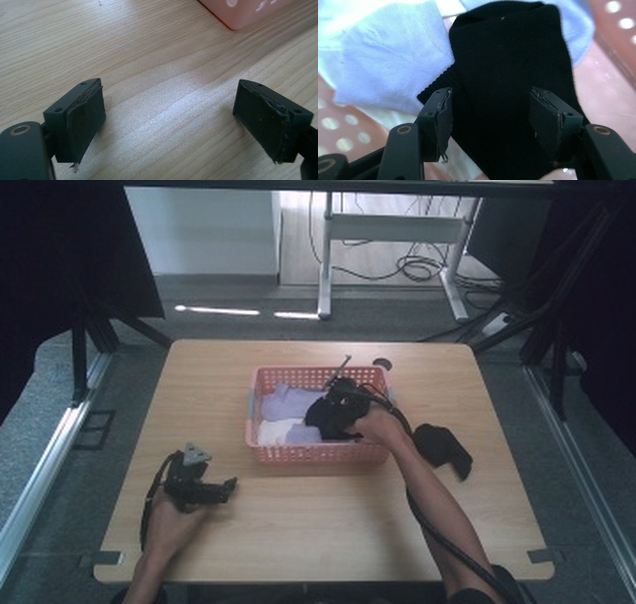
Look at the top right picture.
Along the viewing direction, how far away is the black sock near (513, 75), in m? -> roughly 0.103 m
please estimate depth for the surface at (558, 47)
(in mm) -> roughly 110 mm
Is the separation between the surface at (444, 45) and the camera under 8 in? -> yes
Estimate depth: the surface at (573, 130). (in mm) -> roughly 68 mm
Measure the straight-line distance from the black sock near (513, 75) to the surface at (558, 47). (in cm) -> roughly 3.8 cm
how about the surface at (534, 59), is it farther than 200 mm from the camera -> no
